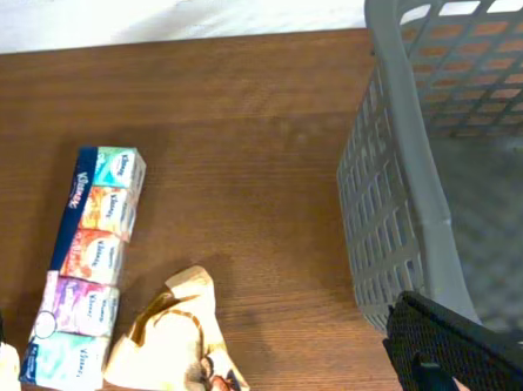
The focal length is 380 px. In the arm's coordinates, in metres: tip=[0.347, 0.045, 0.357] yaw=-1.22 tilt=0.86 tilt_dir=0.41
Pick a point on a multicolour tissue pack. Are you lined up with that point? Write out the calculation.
Multicolour tissue pack: at (72, 330)
Where the gripper would land, going straight down: (223, 336)
Error right in the picture ≈ -0.154 m
Error up in the picture ≈ 0.004 m
Picture right, in the arm's axes = (cos(yaw), sin(yaw)) = (cos(-1.22), sin(-1.22)) = (0.344, -0.939)
Picture up, in the arm's axes = (-sin(yaw), cos(yaw)) = (0.939, 0.344)
Move = error right · picture right + error up · picture up = -0.154 · (0.344, -0.939) + 0.004 · (0.939, 0.344) = (-0.049, 0.146) m
Goal = tip + move = (0.347, 0.045) + (-0.049, 0.146) = (0.298, 0.191) m
Distance to move = √((-0.049)² + 0.146²) = 0.154 m
Lined up (within 0.02 m)? 0.154 ≥ 0.02, so no
